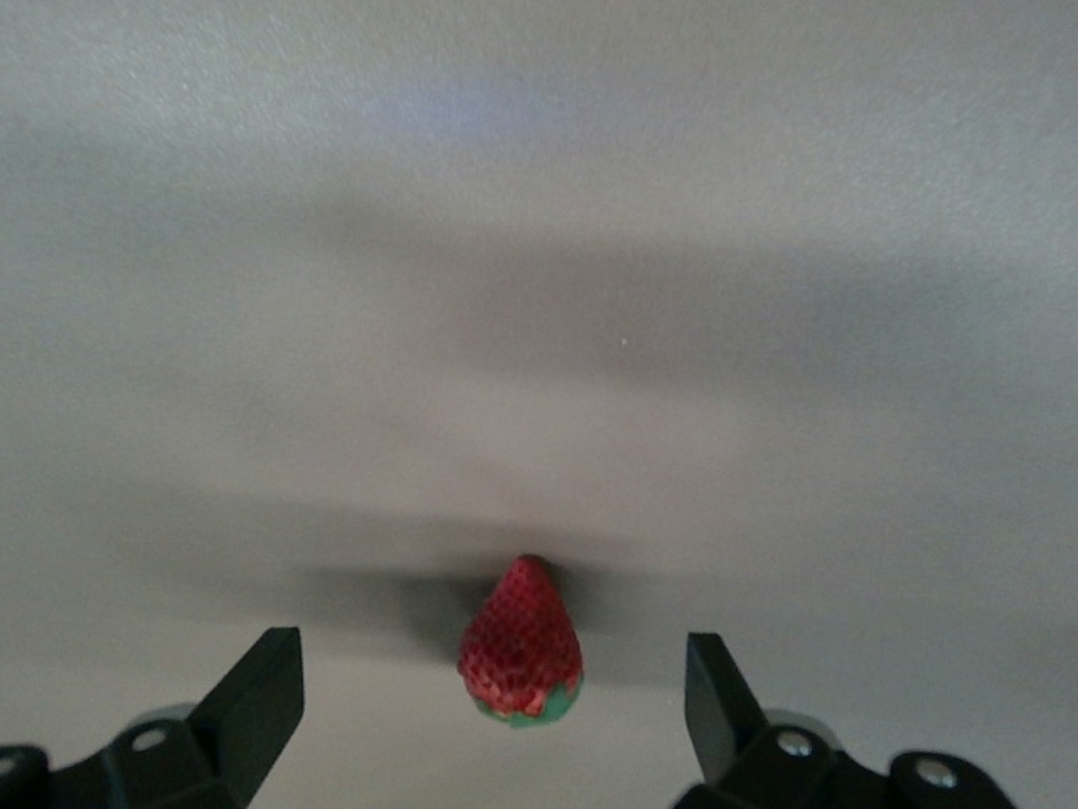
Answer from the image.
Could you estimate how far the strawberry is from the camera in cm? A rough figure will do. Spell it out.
Fifteen centimetres
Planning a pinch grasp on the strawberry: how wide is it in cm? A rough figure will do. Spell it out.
Three centimetres
